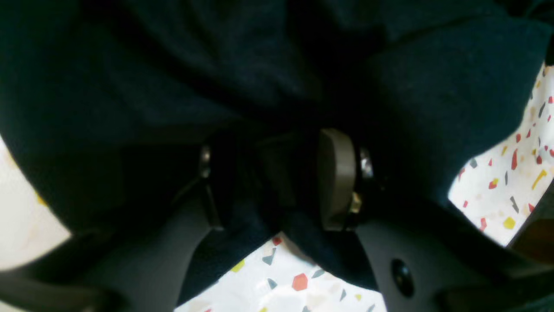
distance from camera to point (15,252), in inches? Depth: 4 inches.
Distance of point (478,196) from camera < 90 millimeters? no
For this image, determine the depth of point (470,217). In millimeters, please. It's 212 millimeters away.
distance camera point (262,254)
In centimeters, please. Point (262,254) sits about 14 centimeters away.
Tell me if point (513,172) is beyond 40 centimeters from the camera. no
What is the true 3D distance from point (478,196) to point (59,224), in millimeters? That's roughly 298 millimeters.
